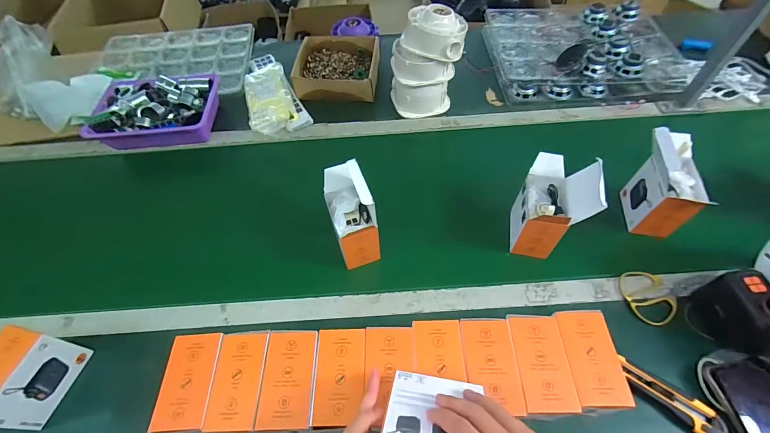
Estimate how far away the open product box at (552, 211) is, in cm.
57.8
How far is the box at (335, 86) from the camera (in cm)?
90.7
